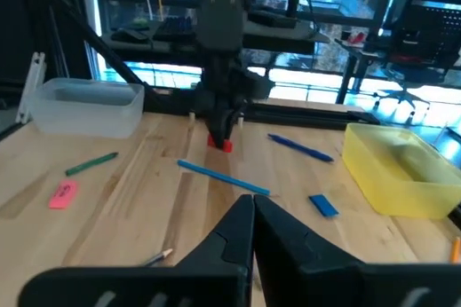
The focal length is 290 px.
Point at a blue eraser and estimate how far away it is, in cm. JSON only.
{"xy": [318, 200], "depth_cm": 42.9}
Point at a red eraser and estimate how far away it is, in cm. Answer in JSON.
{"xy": [226, 148], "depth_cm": 52.5}
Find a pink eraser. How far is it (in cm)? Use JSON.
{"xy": [64, 195], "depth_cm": 38.7}
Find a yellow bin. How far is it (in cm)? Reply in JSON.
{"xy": [413, 185], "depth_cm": 38.5}
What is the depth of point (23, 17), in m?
0.555
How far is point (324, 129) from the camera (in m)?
0.666
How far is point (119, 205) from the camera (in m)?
0.383
